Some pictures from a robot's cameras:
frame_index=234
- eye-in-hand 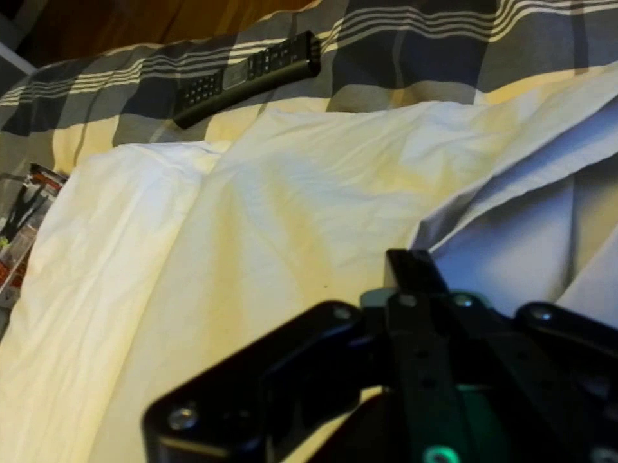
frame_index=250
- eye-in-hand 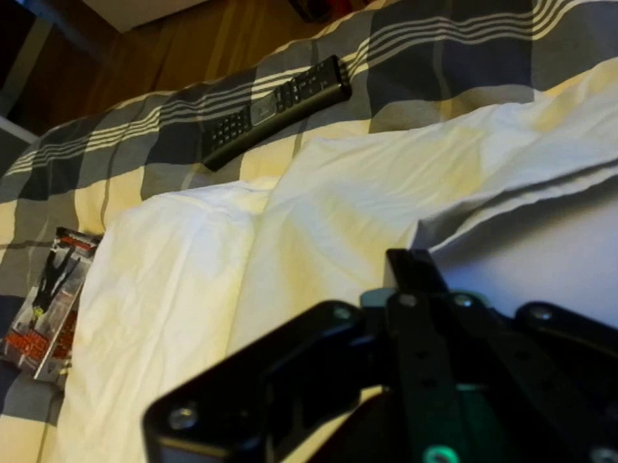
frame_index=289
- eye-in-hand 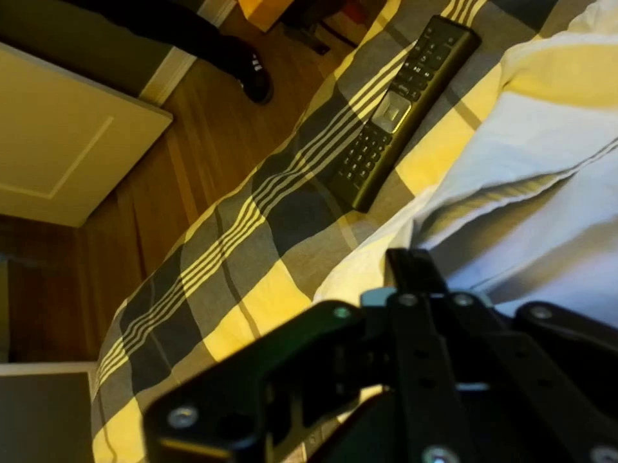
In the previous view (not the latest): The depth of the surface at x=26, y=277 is 685 mm.
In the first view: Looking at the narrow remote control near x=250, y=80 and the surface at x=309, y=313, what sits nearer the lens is the surface at x=309, y=313.
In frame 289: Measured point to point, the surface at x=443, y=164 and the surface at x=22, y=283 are 3492 mm apart.
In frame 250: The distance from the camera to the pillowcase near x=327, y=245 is 330 mm.
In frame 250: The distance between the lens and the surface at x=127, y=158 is 636 mm.
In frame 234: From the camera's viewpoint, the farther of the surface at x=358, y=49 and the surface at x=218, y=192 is the surface at x=358, y=49.
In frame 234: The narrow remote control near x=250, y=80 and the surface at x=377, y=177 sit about 259 mm from each other.
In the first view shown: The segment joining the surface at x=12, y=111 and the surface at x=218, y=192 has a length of 608 mm.
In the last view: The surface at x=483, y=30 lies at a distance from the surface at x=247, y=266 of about 331 mm.
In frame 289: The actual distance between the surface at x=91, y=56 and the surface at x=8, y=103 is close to 346 mm.
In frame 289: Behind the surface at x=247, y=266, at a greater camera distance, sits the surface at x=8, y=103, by 1250 mm.
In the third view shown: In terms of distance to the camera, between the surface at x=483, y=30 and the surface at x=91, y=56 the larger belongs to the surface at x=91, y=56.
